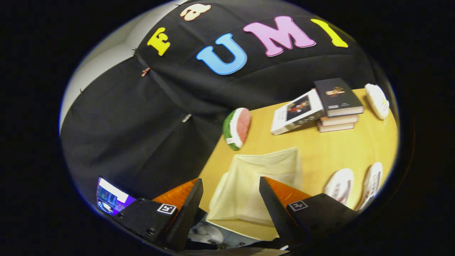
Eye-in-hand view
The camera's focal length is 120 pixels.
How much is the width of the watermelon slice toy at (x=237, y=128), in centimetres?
around 13.7 cm

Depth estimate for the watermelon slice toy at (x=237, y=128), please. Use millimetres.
around 581 mm

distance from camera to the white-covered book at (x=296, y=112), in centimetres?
around 43.4 cm

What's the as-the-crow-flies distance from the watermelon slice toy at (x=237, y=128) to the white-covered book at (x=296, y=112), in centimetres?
around 29.8 cm

